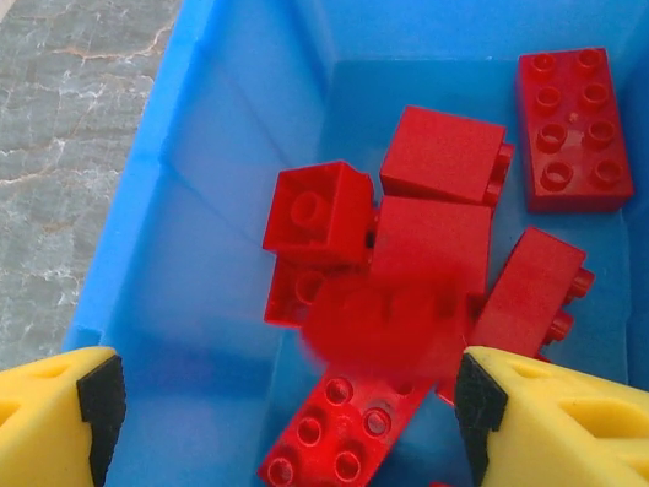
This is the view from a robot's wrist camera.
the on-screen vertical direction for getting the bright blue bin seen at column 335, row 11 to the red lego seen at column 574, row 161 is down
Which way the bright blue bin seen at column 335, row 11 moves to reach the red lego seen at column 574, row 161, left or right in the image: right.
